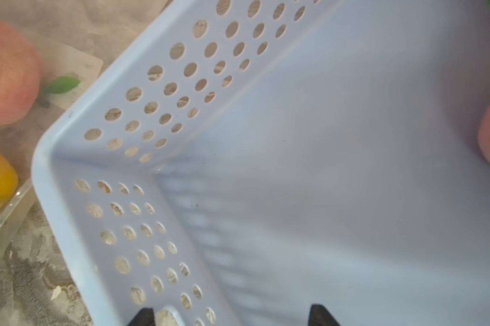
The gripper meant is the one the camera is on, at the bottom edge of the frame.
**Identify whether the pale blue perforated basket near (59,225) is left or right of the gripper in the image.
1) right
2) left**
2

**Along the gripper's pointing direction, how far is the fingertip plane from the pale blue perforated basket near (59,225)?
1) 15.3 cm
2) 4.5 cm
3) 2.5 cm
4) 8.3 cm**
3

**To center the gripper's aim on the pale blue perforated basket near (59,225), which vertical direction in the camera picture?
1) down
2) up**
2

